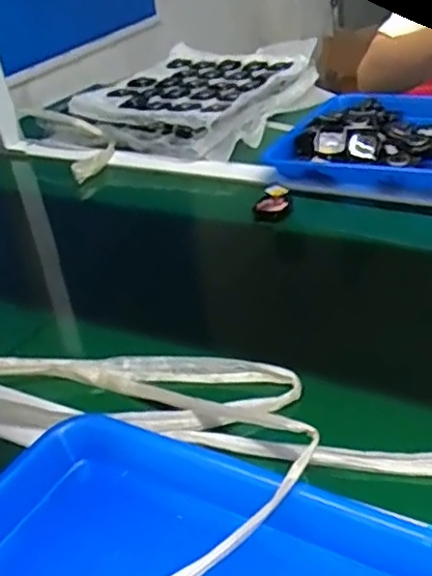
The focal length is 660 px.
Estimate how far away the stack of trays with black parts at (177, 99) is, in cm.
103.1
